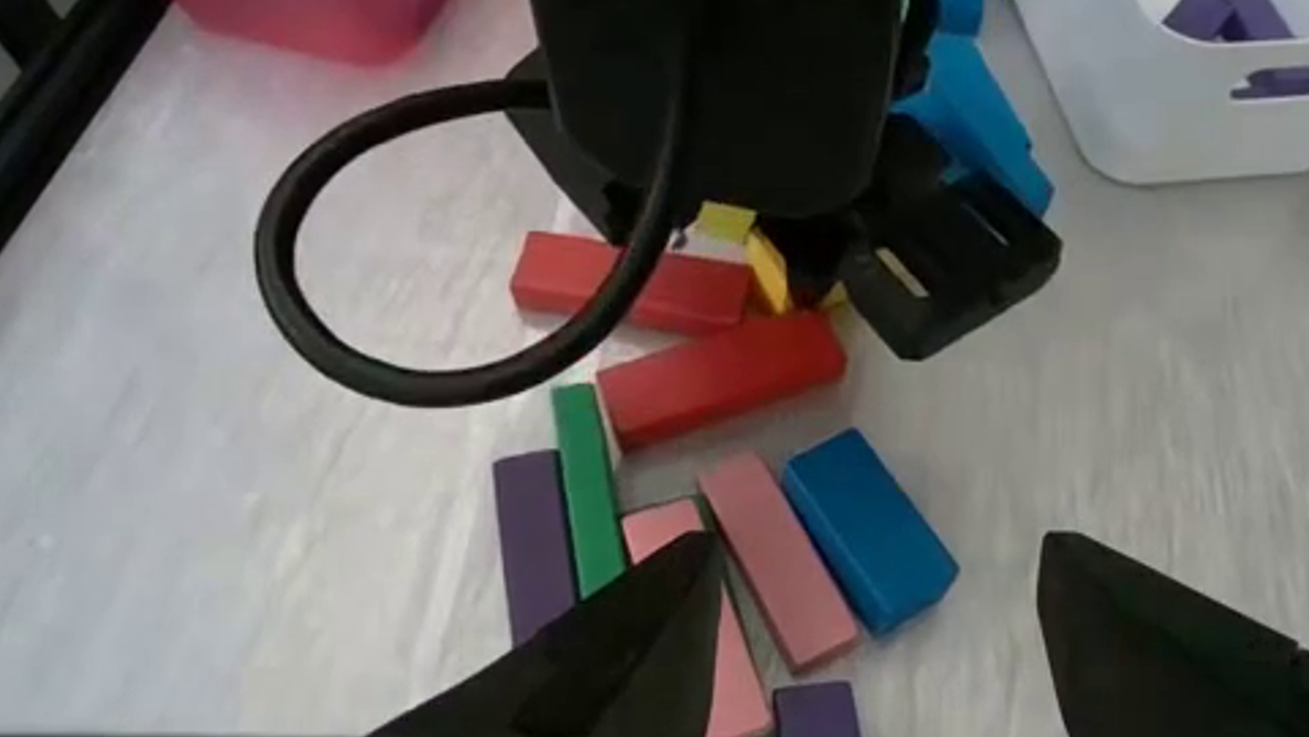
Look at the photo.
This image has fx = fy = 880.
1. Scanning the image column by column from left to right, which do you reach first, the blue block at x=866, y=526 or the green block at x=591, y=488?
the green block
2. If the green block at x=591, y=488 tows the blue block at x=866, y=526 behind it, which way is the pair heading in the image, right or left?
left
